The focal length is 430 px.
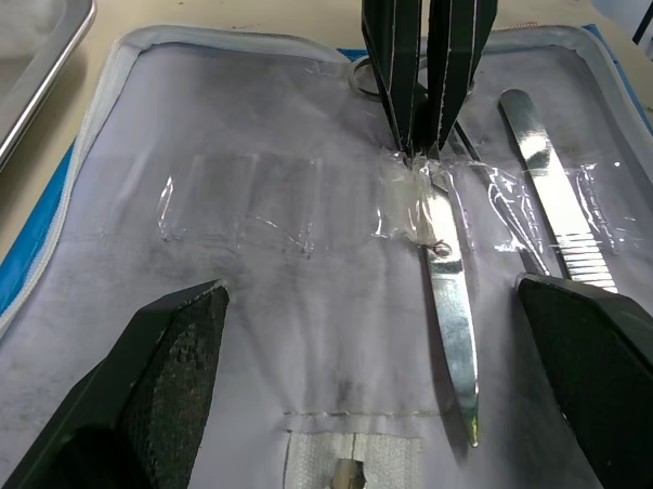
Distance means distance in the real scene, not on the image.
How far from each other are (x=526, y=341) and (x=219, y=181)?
0.09 m

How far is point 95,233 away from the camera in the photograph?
0.11m

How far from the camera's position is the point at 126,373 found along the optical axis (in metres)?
0.06

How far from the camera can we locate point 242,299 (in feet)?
0.34

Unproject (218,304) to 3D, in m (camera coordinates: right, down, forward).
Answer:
(-0.024, 0.013, 0.094)

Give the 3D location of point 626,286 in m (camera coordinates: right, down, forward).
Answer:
(0.071, 0.010, 0.098)

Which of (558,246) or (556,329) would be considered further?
(558,246)

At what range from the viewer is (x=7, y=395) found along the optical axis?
0.290 feet

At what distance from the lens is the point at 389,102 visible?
0.12m

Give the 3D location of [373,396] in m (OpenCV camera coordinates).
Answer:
(0.010, 0.032, 0.088)

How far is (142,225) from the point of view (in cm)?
11.4

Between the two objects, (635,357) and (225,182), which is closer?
(635,357)

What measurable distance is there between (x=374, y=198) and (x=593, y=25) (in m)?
0.12

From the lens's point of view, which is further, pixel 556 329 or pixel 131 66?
pixel 131 66

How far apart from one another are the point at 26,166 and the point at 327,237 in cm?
10.6

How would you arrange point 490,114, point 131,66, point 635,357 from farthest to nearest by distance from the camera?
point 131,66
point 490,114
point 635,357

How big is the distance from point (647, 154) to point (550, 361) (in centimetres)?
7.5

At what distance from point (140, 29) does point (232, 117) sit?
0.202 feet

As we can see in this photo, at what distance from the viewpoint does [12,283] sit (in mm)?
106

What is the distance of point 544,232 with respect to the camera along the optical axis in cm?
10.9

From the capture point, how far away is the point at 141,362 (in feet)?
0.20

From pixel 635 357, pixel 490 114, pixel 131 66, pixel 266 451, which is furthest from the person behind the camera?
pixel 131 66
